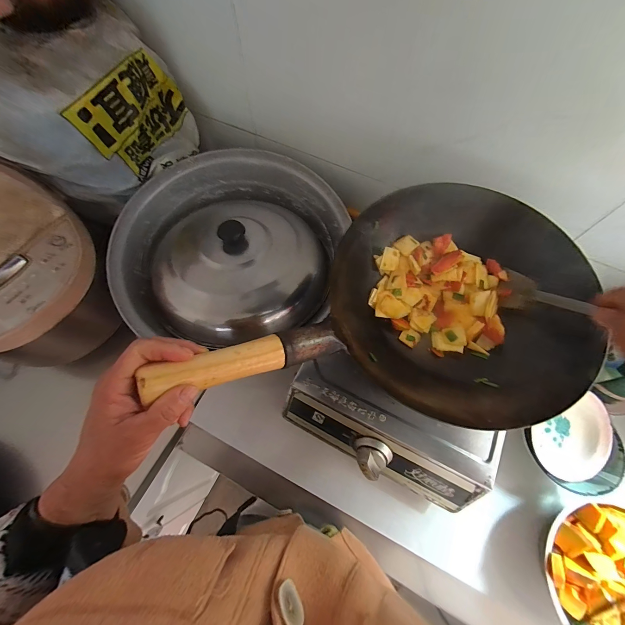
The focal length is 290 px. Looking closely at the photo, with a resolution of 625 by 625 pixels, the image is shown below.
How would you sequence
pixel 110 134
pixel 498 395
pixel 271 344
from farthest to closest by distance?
pixel 110 134, pixel 498 395, pixel 271 344

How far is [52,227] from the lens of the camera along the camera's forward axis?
39.8 cm

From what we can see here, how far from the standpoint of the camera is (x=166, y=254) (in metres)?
0.464

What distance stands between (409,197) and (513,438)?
441 mm

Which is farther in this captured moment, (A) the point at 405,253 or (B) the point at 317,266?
(B) the point at 317,266

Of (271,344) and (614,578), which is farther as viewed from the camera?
(614,578)

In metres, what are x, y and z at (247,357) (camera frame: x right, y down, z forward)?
(-0.059, 0.041, 0.264)

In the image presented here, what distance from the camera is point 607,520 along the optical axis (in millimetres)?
381

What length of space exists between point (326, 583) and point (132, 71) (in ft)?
2.142

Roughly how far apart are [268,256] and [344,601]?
389mm

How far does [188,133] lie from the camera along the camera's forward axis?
21.08 inches

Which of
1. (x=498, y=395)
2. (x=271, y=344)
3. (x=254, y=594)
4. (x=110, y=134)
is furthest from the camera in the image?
(x=110, y=134)

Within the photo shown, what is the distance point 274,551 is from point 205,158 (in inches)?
22.28

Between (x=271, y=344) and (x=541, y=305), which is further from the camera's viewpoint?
(x=541, y=305)

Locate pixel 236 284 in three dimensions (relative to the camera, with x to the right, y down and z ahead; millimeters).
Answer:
(-110, -40, 421)

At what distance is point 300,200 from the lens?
0.541 m

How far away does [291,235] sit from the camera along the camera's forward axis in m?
0.474

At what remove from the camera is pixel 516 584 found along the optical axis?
0.433 meters

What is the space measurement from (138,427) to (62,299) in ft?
0.913

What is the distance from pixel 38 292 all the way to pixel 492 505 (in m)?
0.736

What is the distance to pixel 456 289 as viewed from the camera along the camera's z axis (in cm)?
40.6

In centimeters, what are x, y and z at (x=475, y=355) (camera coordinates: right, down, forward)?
(22.3, 5.9, 39.5)

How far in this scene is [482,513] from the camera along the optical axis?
1.512ft
